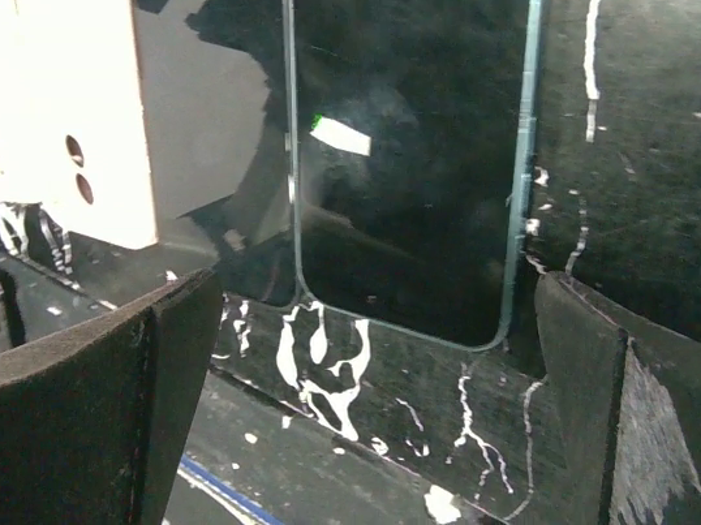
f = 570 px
The phone at (411, 11) lies ahead of the gripper tips, along the gripper axis, by 55 millimetres.
Laterally, the phone at (411, 11) lies away from the gripper tips by 10 millimetres to the right.
